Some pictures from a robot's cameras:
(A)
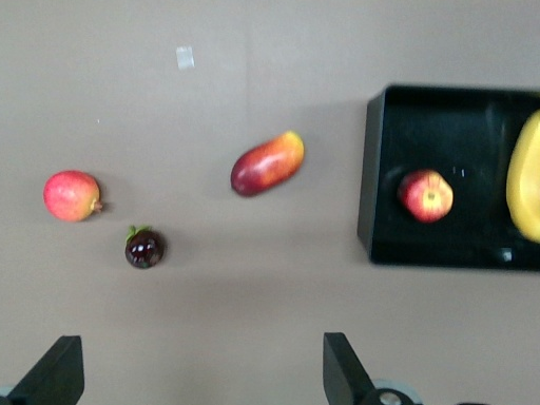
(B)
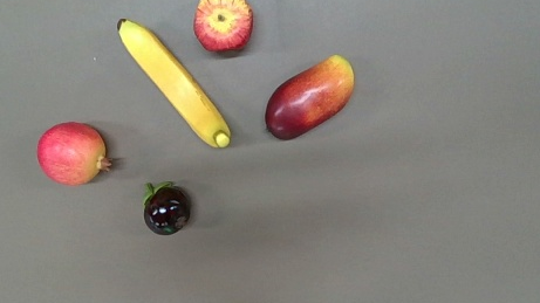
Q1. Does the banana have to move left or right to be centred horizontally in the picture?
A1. right

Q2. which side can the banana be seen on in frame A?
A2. right

